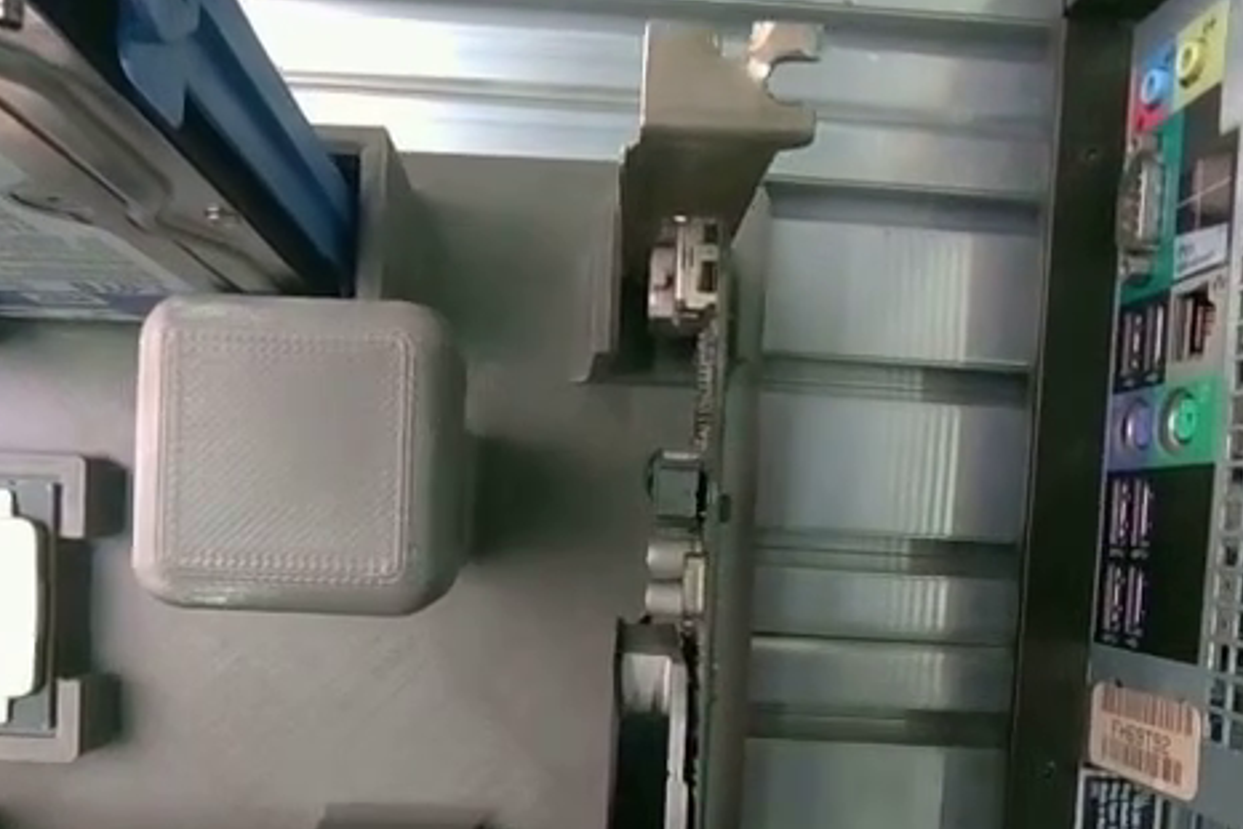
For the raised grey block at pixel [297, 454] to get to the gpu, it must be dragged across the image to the right.
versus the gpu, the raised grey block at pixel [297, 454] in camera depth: closer
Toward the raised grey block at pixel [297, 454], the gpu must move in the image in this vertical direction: up.
